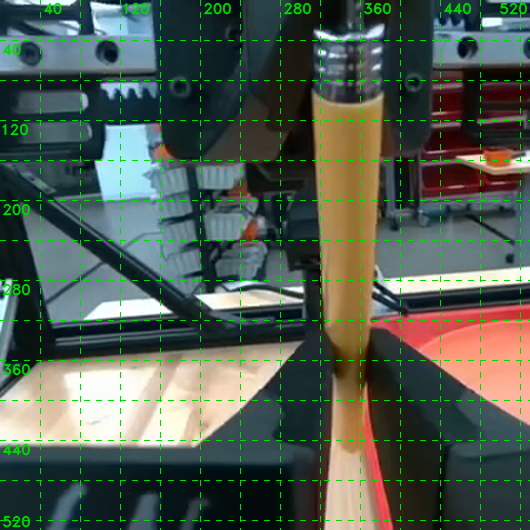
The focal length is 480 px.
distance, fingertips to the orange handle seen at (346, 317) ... 2.0 centimetres.
